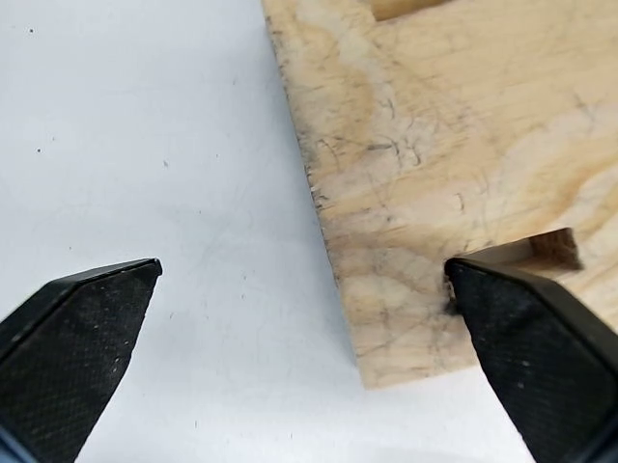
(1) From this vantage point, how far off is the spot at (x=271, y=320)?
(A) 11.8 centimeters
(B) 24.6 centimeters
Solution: A
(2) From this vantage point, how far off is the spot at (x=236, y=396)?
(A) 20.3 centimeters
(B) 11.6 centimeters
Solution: B
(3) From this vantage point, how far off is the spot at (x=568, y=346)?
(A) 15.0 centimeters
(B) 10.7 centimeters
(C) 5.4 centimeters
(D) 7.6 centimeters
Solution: C
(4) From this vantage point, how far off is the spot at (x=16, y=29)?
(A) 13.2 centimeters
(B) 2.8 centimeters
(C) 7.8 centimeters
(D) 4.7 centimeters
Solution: A
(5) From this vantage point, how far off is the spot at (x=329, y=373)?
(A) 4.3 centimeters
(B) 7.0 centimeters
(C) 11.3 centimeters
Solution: C
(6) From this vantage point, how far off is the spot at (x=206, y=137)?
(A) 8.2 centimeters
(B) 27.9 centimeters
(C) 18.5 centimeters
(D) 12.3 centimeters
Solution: D
